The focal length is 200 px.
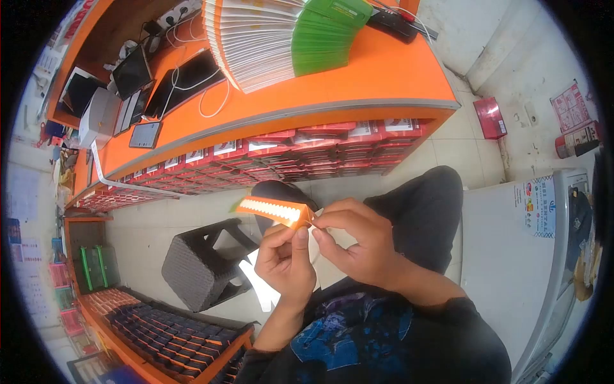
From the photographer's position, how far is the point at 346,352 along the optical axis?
0.753 ft

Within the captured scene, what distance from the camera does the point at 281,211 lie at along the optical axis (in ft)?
0.85

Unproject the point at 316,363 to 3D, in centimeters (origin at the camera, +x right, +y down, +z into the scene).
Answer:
(1.4, 26.3, 22.8)

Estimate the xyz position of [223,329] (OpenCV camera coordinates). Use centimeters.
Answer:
(-54.1, 85.9, 97.9)

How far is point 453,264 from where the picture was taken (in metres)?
0.88

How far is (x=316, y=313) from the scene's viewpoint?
0.40 m

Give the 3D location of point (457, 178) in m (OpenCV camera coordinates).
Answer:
(0.488, -0.061, 0.498)

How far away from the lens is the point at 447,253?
1.402ft

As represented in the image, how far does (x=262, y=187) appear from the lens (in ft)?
2.15

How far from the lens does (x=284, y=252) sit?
294 millimetres

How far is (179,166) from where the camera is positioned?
0.55 meters

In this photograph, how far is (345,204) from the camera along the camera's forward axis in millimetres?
246
